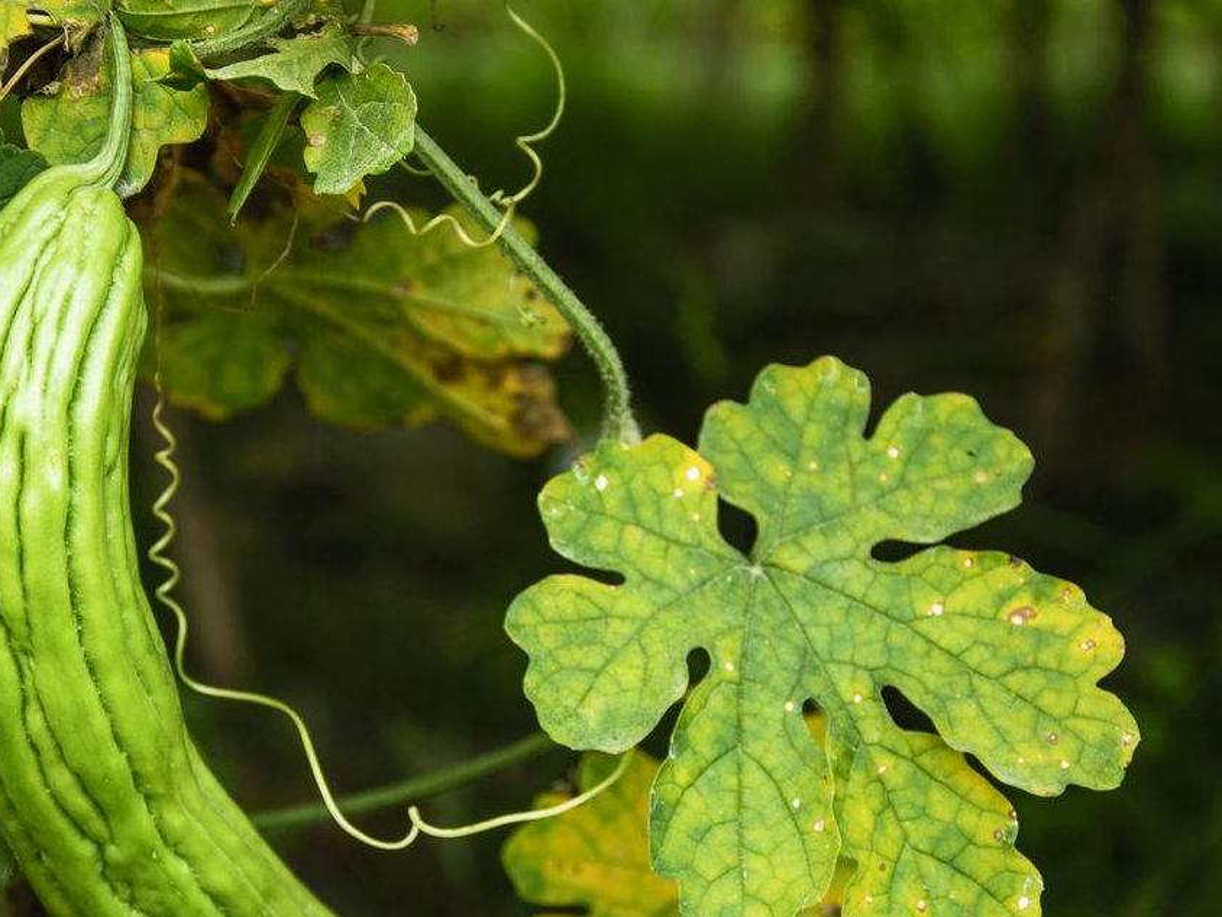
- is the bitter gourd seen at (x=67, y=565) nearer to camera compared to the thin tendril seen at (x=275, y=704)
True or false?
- True
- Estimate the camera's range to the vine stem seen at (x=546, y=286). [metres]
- Around 0.543 m
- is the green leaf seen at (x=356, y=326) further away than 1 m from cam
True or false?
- False
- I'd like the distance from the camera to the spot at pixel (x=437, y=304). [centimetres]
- Around 64.7 cm
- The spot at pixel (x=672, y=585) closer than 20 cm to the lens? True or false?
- False
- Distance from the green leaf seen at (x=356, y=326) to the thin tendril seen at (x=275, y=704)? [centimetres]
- Around 15.4 cm
